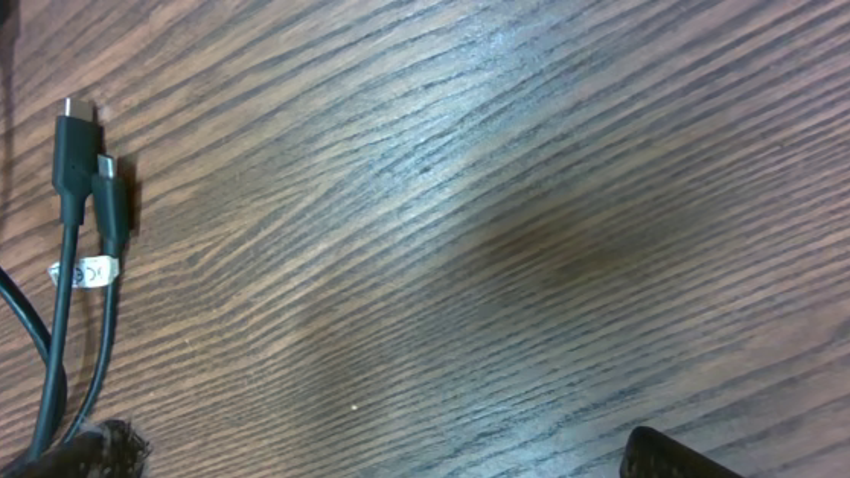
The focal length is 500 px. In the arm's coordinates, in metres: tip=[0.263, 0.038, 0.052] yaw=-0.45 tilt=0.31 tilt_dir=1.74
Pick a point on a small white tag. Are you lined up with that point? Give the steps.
Small white tag: at (96, 268)
Spot straight below the gripper: (426, 347)
Offset right in the image ≈ -0.116 m
Offset up in the image ≈ 0.021 m
Image right, in the arm's axes = (cos(yaw), sin(yaw)) = (cos(-0.45), sin(-0.45)) = (0.900, -0.435)
Image up, in the arm's axes = (-sin(yaw), cos(yaw)) = (0.435, 0.900)
Move = offset right × image right + offset up × image up = -0.116 × (0.900, -0.435) + 0.021 × (0.435, 0.900) = (-0.095, 0.069) m
Goal = tip + move = (0.263, 0.038) + (-0.095, 0.069) = (0.168, 0.107) m
Length of the move = √((-0.095)² + 0.069²) = 0.117 m
Lined up (within 0.02 m)? 0.117 ≥ 0.02, so no
